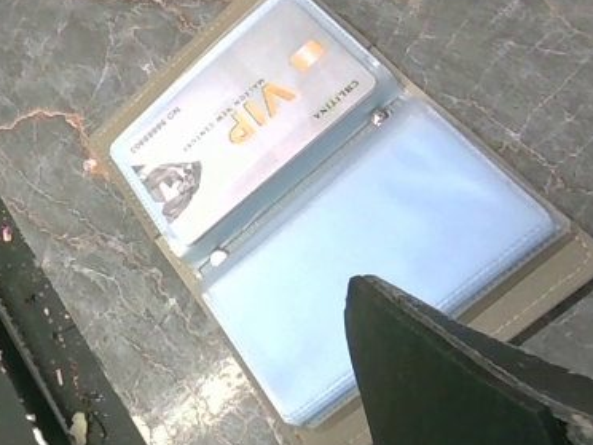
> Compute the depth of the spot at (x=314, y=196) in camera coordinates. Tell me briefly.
Maybe 23.3 cm.
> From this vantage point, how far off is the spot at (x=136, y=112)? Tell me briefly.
27.1 cm.
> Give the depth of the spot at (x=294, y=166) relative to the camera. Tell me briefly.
Approximately 23.6 cm.
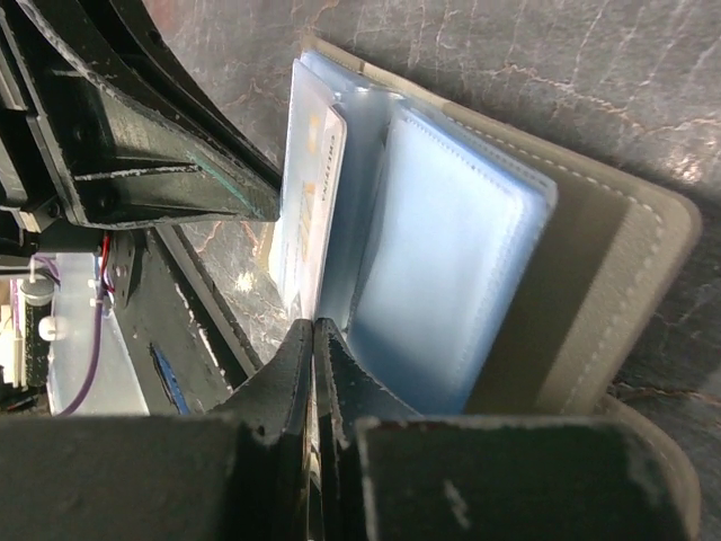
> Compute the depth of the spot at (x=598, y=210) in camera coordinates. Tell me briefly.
Maybe 10.4 cm.
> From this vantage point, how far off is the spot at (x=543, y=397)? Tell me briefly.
11.4 cm.
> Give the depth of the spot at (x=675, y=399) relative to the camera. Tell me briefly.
Approximately 10.4 cm.
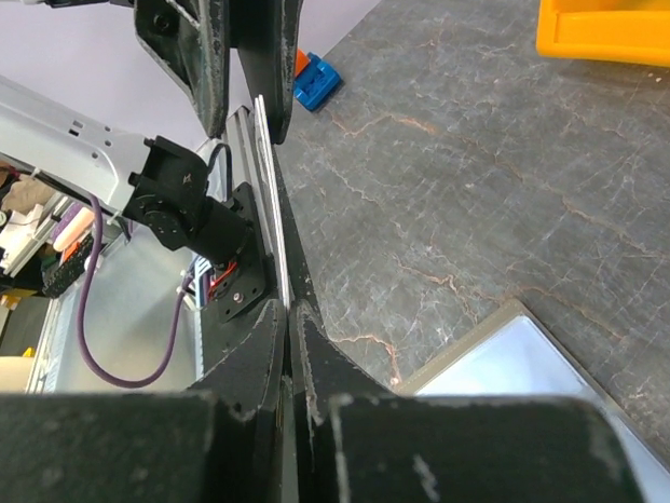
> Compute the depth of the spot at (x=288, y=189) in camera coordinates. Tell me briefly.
Maybe 53.9 cm.
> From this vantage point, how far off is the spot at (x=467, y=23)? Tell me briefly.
47.6 cm.
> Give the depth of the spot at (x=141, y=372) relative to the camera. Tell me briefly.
Approximately 54.5 cm.
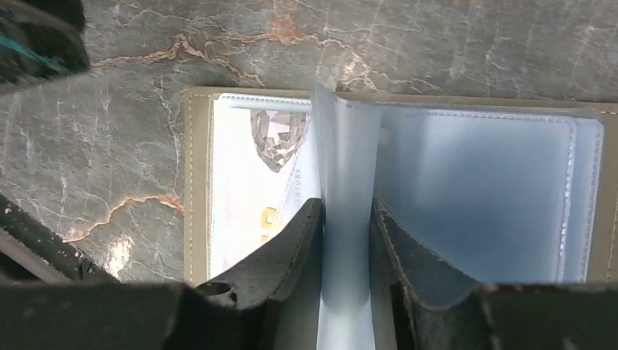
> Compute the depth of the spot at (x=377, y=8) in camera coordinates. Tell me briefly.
Maybe 14.8 cm.
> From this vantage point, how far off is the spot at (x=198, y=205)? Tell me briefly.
18.6 cm.
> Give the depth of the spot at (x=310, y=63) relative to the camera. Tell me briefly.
Approximately 15.9 cm.
